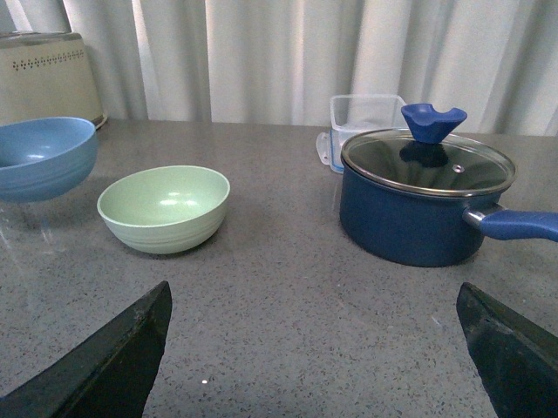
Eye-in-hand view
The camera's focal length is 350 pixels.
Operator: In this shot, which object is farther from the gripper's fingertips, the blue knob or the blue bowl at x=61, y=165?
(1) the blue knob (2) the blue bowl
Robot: 2
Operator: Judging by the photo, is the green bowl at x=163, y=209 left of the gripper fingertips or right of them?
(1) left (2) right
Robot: 1
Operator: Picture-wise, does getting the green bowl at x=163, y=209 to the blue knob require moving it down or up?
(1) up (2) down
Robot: 1
